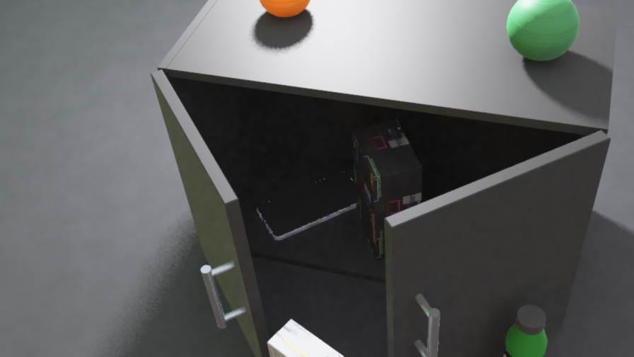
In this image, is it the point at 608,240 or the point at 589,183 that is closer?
the point at 589,183

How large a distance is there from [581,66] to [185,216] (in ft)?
2.021

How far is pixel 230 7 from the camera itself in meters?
0.944

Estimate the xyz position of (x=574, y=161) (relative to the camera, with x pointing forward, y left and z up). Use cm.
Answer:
(71.8, -24.8, 1.7)

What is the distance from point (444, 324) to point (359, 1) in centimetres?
40.4

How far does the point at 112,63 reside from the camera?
144.4 cm

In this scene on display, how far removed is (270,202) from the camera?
43.96 inches

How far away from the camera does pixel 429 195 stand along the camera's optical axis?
1112 mm

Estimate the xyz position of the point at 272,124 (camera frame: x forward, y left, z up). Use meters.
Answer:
(1.182, 0.071, 0.086)

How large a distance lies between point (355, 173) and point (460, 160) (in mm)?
178

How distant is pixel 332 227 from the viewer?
1083 mm

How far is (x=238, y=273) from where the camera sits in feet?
2.593

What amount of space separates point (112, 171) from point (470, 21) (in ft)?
2.115

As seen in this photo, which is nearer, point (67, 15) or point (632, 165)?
point (632, 165)

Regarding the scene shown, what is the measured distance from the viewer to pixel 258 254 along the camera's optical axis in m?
1.063

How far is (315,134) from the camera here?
1167mm

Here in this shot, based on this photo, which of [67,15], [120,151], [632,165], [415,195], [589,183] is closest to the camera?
[589,183]
